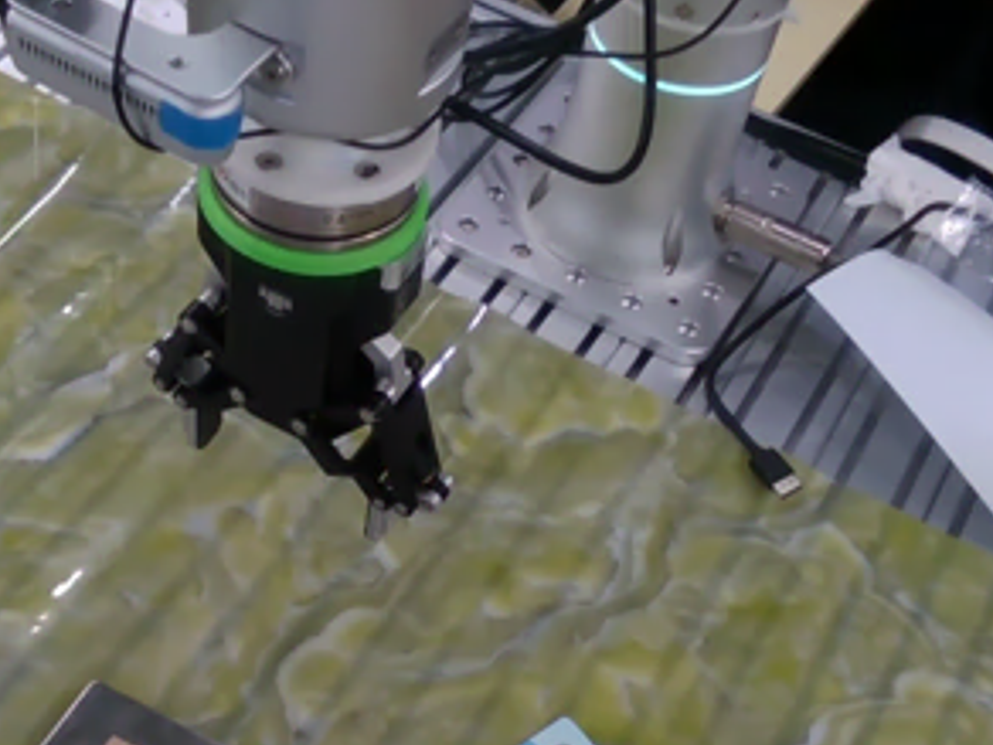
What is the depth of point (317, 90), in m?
0.503
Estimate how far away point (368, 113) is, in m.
0.514
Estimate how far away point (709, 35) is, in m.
0.983
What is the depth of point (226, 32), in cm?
50.1
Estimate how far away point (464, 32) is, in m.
0.519
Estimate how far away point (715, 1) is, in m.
0.963
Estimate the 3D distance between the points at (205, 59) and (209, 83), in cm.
0.8
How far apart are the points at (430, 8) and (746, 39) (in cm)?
56.5
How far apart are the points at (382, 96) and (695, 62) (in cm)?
55.2
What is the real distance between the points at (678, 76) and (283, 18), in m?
0.585
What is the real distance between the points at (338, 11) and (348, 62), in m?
0.019
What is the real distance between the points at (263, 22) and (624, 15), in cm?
57.4
